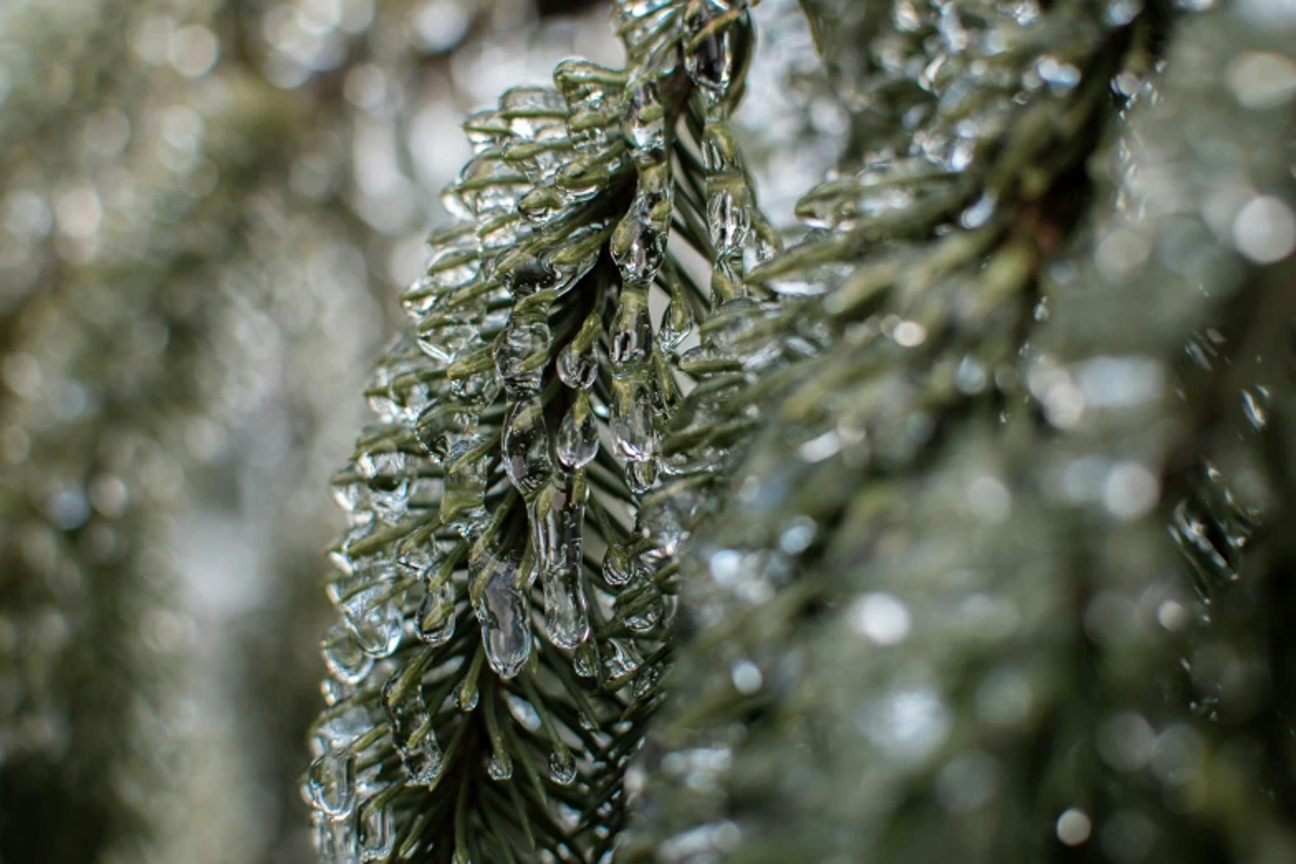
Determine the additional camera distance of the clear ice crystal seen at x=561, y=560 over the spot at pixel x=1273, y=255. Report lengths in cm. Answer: 4.6
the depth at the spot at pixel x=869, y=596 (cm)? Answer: 11.4
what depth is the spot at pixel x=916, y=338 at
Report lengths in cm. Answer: 12.4
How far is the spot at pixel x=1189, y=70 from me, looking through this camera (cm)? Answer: 11.7
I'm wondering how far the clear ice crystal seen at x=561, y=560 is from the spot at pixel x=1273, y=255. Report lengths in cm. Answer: 8.0
